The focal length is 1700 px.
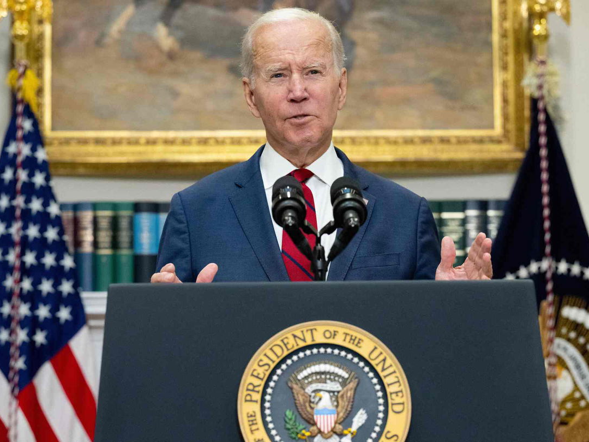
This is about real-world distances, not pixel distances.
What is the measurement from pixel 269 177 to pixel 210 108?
406cm

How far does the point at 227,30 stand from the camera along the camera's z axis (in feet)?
27.7

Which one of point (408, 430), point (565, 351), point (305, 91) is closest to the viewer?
point (408, 430)

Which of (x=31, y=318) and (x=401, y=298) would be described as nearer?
(x=401, y=298)

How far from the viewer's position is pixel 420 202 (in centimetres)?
441

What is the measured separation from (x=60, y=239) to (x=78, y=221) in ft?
0.61

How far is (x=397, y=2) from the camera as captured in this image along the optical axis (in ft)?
28.2

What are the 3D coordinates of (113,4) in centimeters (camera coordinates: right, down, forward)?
(-90, -108, 844)

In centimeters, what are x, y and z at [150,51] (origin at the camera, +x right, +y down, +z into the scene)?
(-72, -84, 844)

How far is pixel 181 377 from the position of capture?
262 centimetres

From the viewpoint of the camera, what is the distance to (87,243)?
8.00 metres

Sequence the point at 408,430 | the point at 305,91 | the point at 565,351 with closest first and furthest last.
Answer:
1. the point at 408,430
2. the point at 305,91
3. the point at 565,351

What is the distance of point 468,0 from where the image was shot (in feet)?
28.3

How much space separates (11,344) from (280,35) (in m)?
3.70

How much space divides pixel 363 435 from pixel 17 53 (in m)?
5.83

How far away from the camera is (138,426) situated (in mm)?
2591

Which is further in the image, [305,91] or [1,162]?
[1,162]

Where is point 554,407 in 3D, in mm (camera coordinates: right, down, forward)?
(1141, 820, 7451)

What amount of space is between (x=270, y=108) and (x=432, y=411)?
1.90 m

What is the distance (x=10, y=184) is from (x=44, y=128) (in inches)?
18.7

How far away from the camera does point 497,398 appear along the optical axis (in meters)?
2.59

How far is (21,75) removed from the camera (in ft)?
25.7
